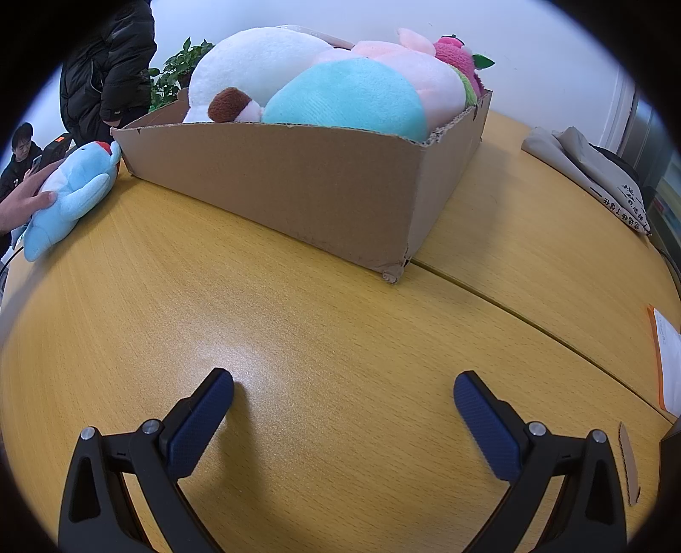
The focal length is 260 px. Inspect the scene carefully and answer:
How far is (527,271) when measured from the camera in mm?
159

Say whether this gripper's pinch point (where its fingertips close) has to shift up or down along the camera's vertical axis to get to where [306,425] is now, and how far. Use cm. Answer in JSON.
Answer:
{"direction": "down", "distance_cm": 2.1}

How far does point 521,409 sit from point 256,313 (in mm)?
153

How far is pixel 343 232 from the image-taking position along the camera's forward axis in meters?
0.141

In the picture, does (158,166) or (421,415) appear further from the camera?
(158,166)

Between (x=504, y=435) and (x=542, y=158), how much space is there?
18.94 inches

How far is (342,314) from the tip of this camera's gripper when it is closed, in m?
0.028

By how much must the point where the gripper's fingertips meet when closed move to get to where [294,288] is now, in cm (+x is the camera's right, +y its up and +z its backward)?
(-2.8, 4.0, -2.1)

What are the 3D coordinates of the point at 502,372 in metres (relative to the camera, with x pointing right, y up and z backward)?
(0.085, -0.042, -0.116)

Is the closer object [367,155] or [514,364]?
[367,155]

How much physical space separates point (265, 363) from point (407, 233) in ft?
0.303

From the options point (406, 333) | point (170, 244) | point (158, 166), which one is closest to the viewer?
point (406, 333)

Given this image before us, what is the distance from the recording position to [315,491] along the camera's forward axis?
87 millimetres

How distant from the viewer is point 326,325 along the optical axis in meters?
0.136

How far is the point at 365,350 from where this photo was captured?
0.127 m

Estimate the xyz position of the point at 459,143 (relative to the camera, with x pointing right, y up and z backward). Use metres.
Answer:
(0.080, 0.101, -0.142)

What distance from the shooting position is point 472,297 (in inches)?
5.72

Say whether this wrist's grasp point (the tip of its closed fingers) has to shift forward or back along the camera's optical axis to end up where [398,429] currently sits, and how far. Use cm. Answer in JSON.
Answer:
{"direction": "back", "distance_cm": 2.6}

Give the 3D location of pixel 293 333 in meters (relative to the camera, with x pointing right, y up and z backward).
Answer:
(-0.024, -0.020, -0.133)

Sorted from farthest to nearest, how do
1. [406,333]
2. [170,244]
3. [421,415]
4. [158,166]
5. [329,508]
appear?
1. [158,166]
2. [170,244]
3. [406,333]
4. [421,415]
5. [329,508]

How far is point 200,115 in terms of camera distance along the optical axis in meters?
0.165

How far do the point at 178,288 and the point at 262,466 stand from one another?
0.123 m

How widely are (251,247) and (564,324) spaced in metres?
0.225

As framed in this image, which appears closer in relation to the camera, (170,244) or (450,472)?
(450,472)

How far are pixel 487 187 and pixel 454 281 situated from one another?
0.151 m

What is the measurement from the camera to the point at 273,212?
163mm

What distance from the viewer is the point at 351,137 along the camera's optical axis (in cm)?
9.3
